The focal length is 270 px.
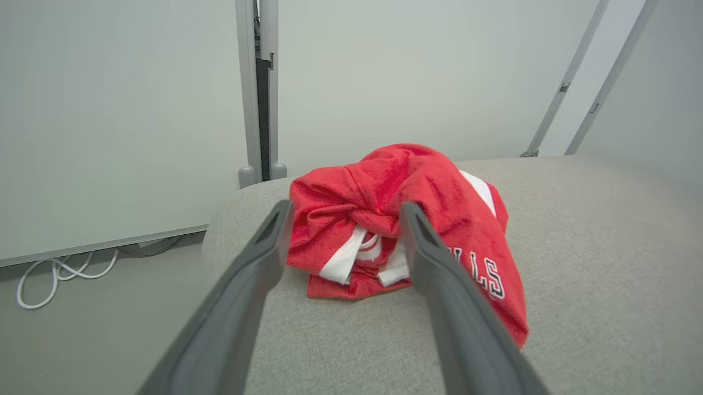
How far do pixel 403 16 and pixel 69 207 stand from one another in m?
0.83

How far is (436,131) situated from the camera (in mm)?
841

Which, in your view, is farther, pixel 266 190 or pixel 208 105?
pixel 208 105

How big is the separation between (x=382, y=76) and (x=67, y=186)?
0.72 metres

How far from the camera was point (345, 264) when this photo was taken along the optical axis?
21.5 cm

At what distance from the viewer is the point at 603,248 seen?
1.103 feet

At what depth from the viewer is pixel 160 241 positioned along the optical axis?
0.73m

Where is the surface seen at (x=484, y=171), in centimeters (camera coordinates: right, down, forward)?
(25.7, -4.4, 50.6)

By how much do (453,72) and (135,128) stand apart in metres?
0.77

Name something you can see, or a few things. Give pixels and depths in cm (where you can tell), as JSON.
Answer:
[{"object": "seat", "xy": [604, 230], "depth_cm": 37.2}, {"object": "clothing", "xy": [395, 187]}]

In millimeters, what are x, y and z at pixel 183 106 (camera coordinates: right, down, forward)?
(-331, -179, 531)

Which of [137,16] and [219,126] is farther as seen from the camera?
[219,126]

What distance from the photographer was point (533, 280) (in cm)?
27.4

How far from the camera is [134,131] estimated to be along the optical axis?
519 millimetres

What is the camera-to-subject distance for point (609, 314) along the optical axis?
250 mm

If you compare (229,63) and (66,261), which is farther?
(66,261)

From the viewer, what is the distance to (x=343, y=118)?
694mm

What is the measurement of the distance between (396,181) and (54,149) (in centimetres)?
64.5
